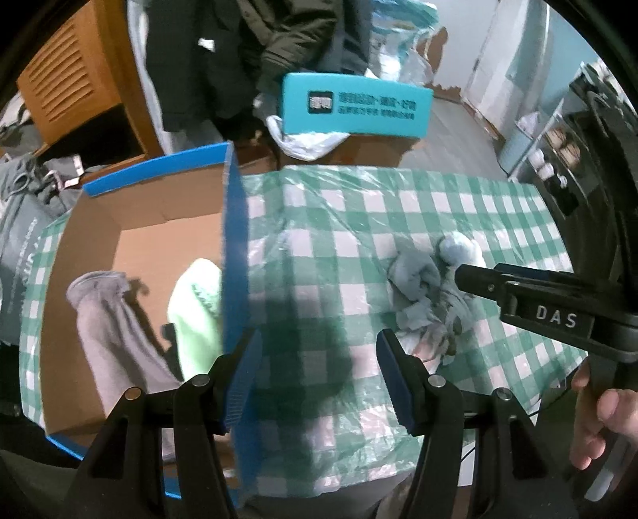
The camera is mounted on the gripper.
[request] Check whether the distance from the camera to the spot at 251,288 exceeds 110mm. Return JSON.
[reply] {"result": true}
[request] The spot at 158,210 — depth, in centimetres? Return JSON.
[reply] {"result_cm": 27.6}
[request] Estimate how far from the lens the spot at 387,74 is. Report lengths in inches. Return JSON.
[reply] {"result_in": 16.3}
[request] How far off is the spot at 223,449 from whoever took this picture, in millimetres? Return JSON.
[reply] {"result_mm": 190}
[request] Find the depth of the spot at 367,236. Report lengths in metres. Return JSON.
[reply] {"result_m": 0.310}
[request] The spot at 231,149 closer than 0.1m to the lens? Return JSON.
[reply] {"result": false}
